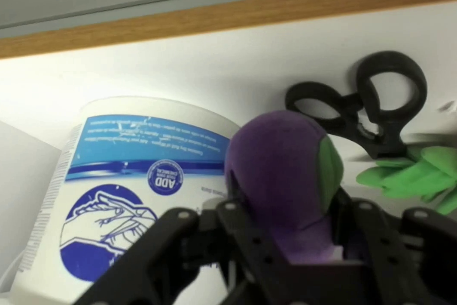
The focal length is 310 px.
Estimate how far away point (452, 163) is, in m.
0.196
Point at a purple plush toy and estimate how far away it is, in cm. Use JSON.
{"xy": [283, 161], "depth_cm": 14.4}
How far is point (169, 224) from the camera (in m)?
0.113
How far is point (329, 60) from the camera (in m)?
0.164
